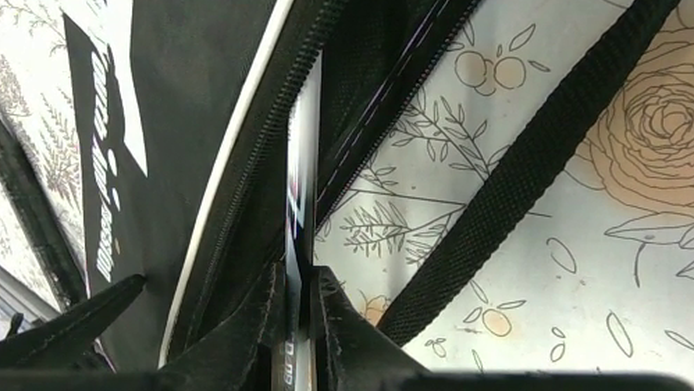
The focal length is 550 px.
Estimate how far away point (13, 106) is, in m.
0.401
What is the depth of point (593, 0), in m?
0.116
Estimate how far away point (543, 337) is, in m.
0.156
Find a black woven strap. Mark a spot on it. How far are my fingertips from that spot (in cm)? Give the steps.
Where the fingertips would meet: pixel (295, 281), depth ≈ 14.9 cm
Black woven strap: pixel (541, 149), depth ≈ 13.5 cm
Forward = object depth − fingertip depth = 13.5 − 14.9 = -1.4 cm
Right of the fingertips ≈ 6.1 cm
Down from the fingertips ≈ -3.5 cm
Distance = √(forward² + right² + down²) = √((-1.4)² + 6.1² + (-3.5)²) = 7.2 cm
